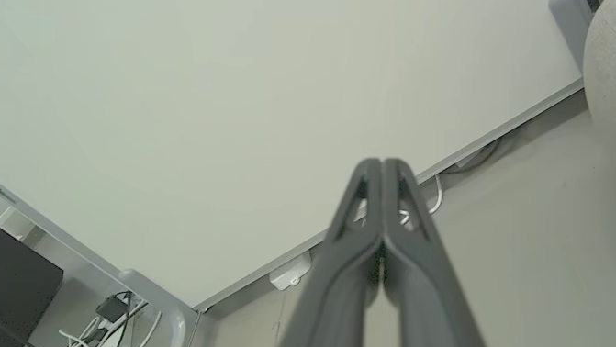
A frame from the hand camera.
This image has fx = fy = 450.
How far is the point at x=502, y=234 from me, looking through this camera in cm? No need to be exact. Spell it out.

Seventy centimetres.

If I'm looking through this camera, how far away is the point at x=315, y=20 in cm? No need to be exact. Spell it out.

Sixty-seven centimetres.

Depth reading at the point at x=574, y=16 in cm? No need to be exact. Spell it out.

Sixty-three centimetres.

